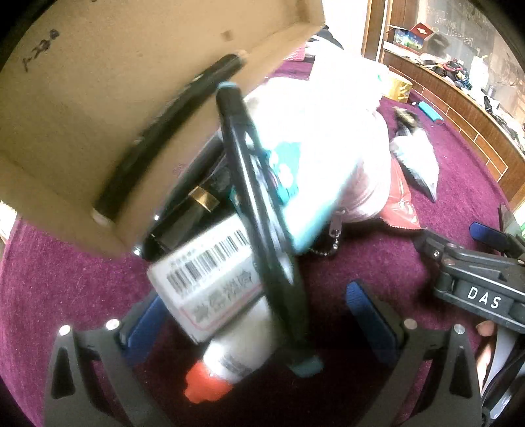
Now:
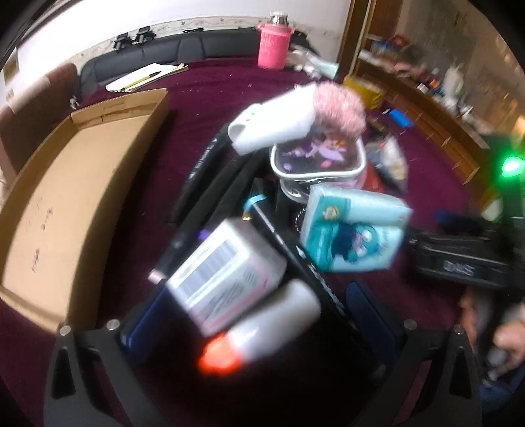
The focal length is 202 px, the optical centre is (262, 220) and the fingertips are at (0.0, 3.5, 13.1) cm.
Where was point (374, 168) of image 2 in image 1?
[403, 168]
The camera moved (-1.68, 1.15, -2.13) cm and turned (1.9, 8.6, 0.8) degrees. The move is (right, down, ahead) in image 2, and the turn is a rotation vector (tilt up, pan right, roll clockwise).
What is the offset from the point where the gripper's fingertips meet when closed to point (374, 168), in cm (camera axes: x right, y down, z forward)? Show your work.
In image 1: (403, 168)
Lens distortion: too large to triangulate
Estimated depth: about 18.8 cm
Right of the camera: about 12.1 cm
Down from the camera: about -5.6 cm
From the fingertips = (right, down, depth) - fingertips = (12.1, -5.6, 18.8) - (0.0, 3.5, 13.1) = (12.1, -9.1, 5.7) cm
Between the fingers? no
